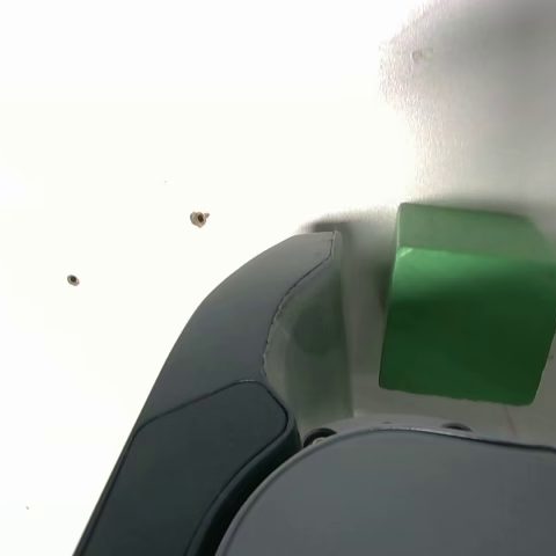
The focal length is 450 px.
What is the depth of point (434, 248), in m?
0.10
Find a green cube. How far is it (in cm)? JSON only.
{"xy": [481, 284], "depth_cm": 10.4}
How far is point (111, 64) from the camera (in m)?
0.13
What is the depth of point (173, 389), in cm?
7.5
